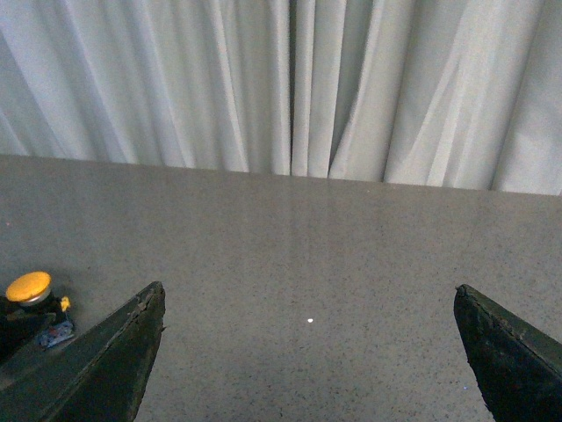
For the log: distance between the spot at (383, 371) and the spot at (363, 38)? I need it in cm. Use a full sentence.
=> The segment joining the spot at (383, 371) and the spot at (363, 38) has a length of 45.2 centimetres.
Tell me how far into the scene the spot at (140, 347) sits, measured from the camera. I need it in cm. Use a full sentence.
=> Measured from the camera, the spot at (140, 347) is 8.3 centimetres away.
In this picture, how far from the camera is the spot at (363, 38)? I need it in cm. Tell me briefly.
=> The spot at (363, 38) sits 51.6 centimetres from the camera.
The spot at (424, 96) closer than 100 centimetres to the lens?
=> yes
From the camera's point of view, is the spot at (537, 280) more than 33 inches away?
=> no
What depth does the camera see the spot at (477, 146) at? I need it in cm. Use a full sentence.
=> The z-distance from the camera to the spot at (477, 146) is 59.1 centimetres.
